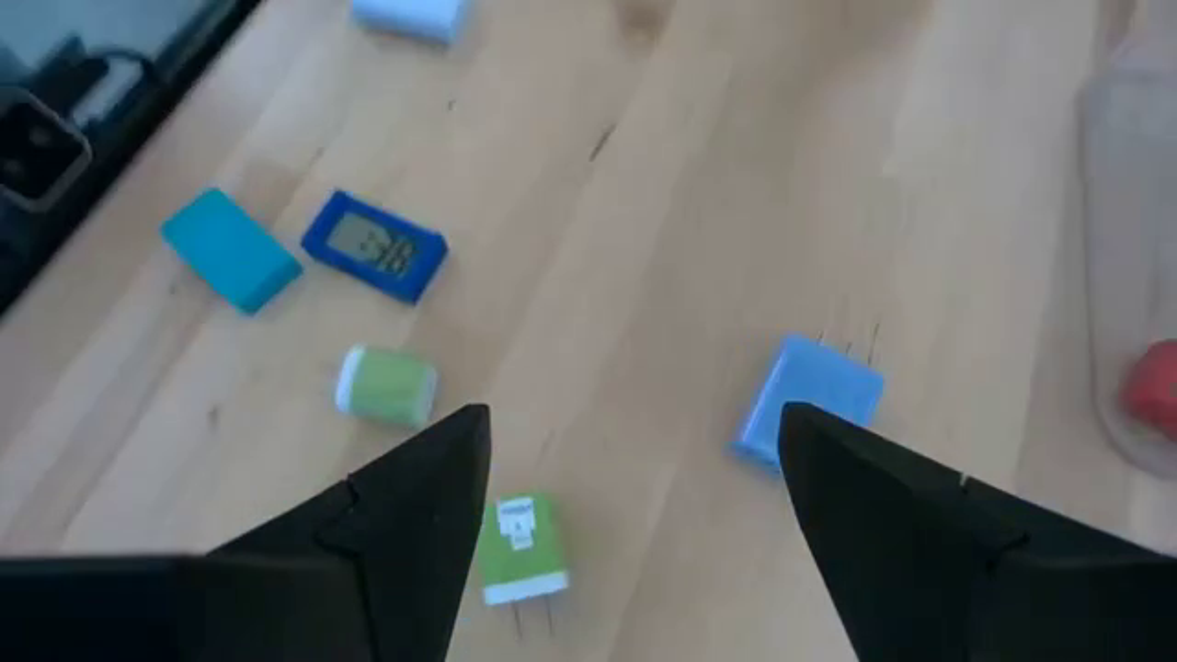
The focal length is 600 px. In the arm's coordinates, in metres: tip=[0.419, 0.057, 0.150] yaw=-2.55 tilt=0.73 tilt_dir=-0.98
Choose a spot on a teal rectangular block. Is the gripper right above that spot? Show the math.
Teal rectangular block: at (230, 249)
Going straight down, the gripper lands at: (611, 507)
Error right in the picture ≈ -0.184 m
Error up in the picture ≈ 0.119 m
Picture right, in the arm's axes = (cos(yaw), sin(yaw)) = (cos(-2.55), sin(-2.55)) = (-0.830, -0.558)
Picture up, in the arm's axes = (-sin(yaw), cos(yaw)) = (0.558, -0.830)
Move = error right × picture right + error up × picture up = -0.184 × (-0.830, -0.558) + 0.119 × (0.558, -0.830) = (0.219, 0.004) m
Target = tip + move = (0.419, 0.057) + (0.219, 0.004) = (0.638, 0.061) m
Distance to move = √(0.219² + 0.004²) = 0.219 m
Lined up (within 0.02 m)? 0.219 ≥ 0.02, so no
